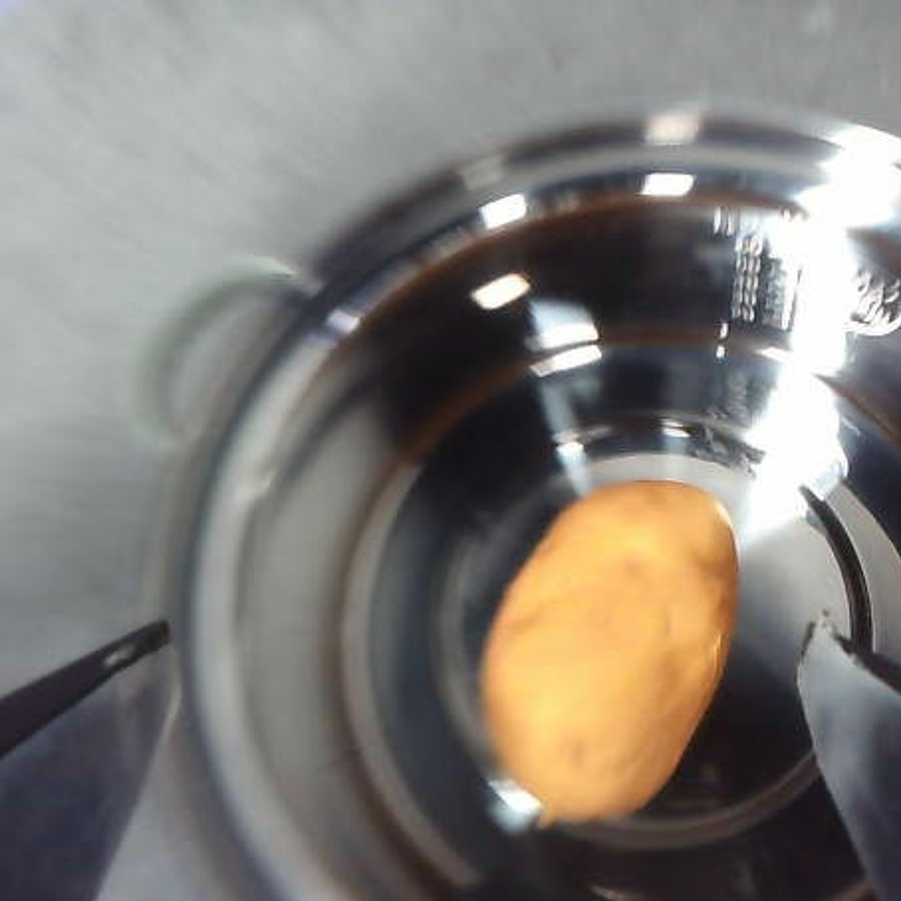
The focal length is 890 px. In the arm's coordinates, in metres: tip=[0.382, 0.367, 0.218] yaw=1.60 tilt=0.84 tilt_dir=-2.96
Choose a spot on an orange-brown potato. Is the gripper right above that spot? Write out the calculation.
Orange-brown potato: pixel (610, 643)
Spot straight below the gripper: (552, 750)
Gap right in the image ≈ 0.016 m
Gap up in the image ≈ 0.024 m
Image right, in the arm's axes = (cos(yaw), sin(yaw)) = (cos(1.60), sin(1.60)) = (-0.029, 1.000)
Image up, in the arm's axes = (-sin(yaw), cos(yaw)) = (-1.000, -0.029)
Move = gap right × image right + gap up × image up = 0.016 × (-0.029, 1.000) + 0.024 × (-1.000, -0.029) = (-0.024, 0.015) m
Goal = tip + move = (0.382, 0.367) + (-0.024, 0.015) = (0.358, 0.382) m
Distance to move = √((-0.024)² + 0.015²) = 0.028 m
Lined up (within 0.02 m)? 0.028 ≥ 0.02, so no
